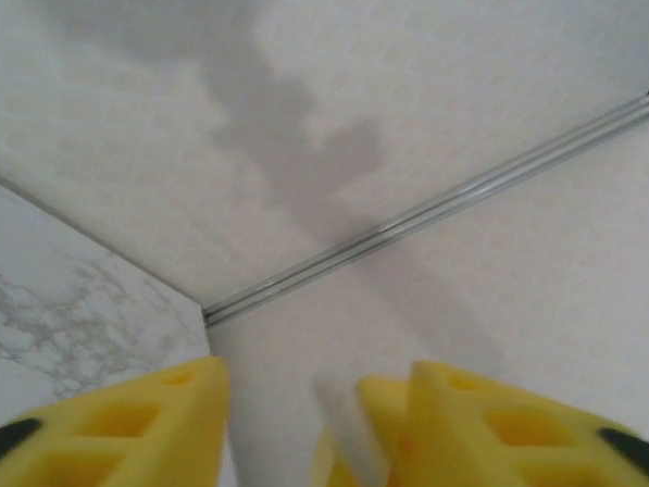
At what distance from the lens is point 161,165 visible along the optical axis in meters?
0.554

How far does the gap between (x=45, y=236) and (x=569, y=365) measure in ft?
2.512

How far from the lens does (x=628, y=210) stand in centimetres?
74.2

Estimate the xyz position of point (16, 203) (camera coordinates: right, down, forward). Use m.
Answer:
(-0.361, -0.047, 0.487)

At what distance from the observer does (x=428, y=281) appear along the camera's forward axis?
2.619 feet

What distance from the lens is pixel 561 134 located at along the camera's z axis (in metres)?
0.802

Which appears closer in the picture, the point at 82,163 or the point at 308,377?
the point at 82,163

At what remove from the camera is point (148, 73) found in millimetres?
451

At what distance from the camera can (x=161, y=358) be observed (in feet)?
2.049

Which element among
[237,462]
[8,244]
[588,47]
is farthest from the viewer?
[237,462]

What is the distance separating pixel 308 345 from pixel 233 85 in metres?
0.502

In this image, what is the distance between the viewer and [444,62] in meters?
0.568

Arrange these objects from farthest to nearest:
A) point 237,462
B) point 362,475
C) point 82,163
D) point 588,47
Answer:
point 237,462 > point 588,47 > point 82,163 > point 362,475

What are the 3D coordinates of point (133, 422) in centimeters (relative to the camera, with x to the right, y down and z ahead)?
(-3.3, 3.1, 7.2)

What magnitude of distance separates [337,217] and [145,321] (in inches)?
14.50

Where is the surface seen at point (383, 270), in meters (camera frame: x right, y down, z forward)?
(0.114, 0.052, 0.837)

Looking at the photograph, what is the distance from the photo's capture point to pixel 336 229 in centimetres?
81.2

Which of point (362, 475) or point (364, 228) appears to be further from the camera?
point (364, 228)

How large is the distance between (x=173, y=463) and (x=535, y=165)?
875 mm

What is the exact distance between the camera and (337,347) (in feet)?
2.606

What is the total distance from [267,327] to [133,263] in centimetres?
29.4

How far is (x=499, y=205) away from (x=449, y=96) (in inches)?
11.28
